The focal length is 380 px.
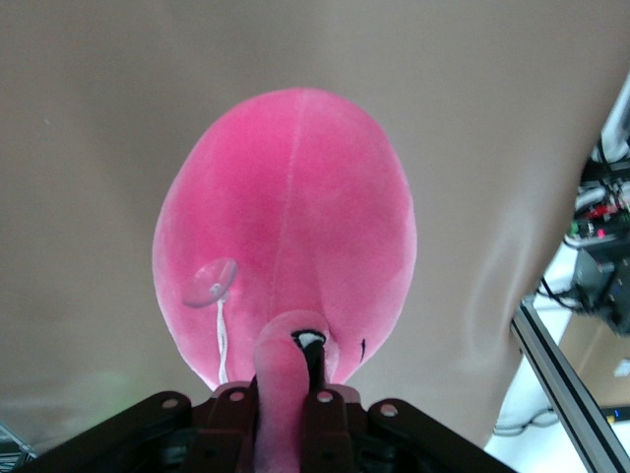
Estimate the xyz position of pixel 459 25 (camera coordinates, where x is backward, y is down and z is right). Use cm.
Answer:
(-40.5, -23.1, 15.1)

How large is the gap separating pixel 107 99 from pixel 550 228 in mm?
633

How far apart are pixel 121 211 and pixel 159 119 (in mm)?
160

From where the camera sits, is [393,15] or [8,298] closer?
[393,15]

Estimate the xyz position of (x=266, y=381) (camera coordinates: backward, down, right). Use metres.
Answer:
(-0.117, 0.043, -0.016)

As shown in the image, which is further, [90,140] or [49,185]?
[49,185]

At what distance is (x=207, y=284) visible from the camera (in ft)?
0.516

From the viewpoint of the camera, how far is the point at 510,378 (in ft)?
2.747

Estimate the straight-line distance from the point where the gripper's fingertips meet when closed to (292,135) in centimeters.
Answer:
11.0

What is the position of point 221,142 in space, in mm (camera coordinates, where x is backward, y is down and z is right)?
(-174, -45, -44)

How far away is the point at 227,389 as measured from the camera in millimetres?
123

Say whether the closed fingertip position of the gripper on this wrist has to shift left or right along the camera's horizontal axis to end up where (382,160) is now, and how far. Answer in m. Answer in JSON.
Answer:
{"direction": "right", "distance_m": 0.041}

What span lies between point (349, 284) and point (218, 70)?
1.193 feet

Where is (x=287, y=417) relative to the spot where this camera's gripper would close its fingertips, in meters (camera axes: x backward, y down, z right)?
(0.053, -0.011, 0.002)

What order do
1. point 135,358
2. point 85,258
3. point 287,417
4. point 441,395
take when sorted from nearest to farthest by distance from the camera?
point 287,417
point 85,258
point 135,358
point 441,395

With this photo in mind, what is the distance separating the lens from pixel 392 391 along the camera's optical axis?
861 mm

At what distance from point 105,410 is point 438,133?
927mm

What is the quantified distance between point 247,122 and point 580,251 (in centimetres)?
63.2

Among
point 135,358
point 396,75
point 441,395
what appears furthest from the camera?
point 441,395

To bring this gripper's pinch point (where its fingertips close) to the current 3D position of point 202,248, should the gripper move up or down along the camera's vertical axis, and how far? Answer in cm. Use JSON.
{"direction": "up", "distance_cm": 5.9}

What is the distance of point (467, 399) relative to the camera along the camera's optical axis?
0.888m

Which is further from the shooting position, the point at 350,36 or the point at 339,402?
the point at 350,36

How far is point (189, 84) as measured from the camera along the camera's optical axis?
43.7 centimetres

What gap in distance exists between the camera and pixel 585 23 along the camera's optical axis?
40.5 cm

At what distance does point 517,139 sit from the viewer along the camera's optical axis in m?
0.486

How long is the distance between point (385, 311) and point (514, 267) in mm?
542

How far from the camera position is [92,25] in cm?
39.8
